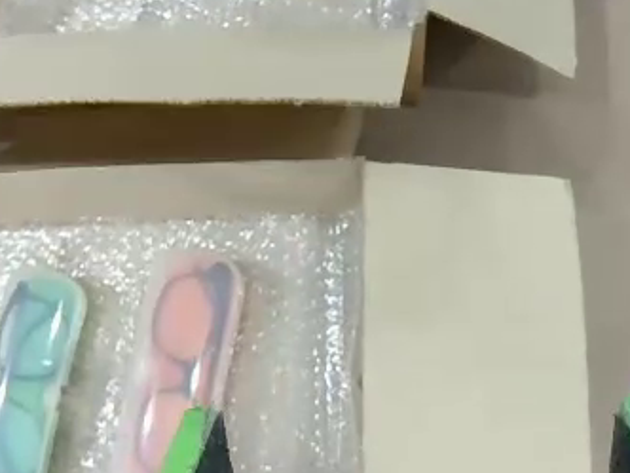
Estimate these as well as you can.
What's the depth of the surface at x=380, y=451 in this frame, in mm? 313mm
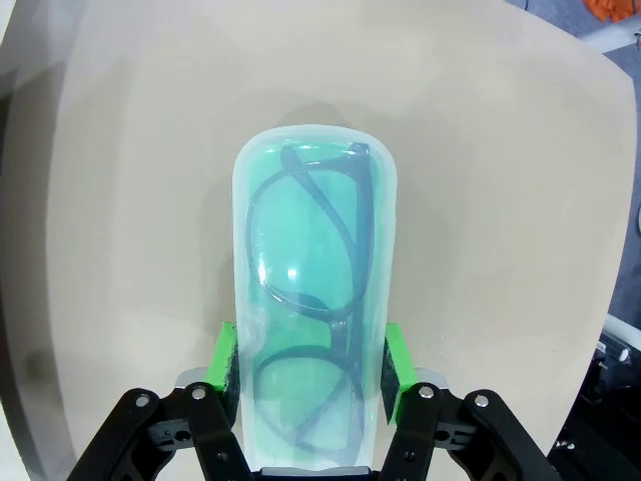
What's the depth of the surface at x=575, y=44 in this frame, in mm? 144mm
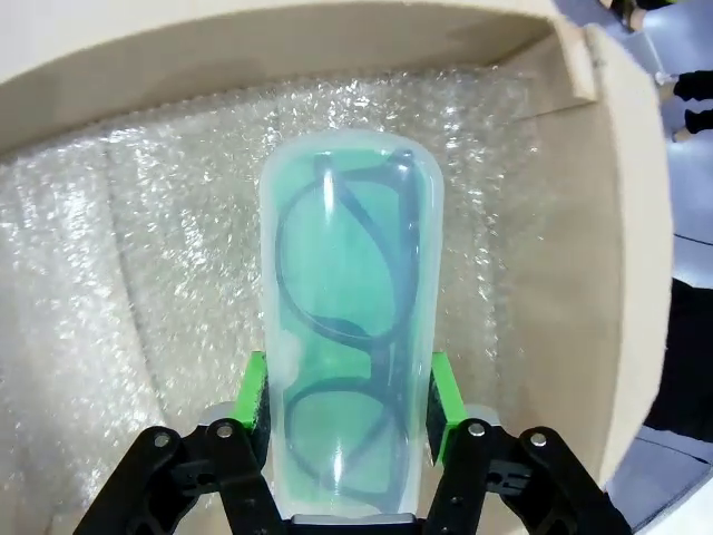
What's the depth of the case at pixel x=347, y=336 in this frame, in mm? 123mm
